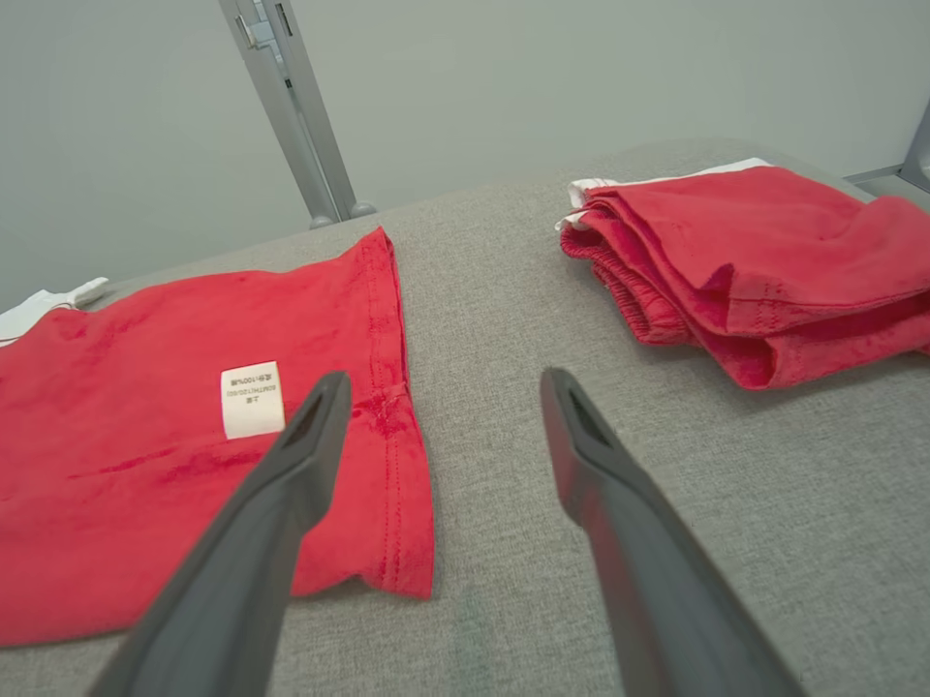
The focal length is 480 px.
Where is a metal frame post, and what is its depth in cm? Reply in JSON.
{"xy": [294, 106], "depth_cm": 60.3}
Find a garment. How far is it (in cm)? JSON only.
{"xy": [100, 435], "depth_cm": 24.5}
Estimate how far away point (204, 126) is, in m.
0.59
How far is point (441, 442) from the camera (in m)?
0.21
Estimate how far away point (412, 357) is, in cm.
25.4
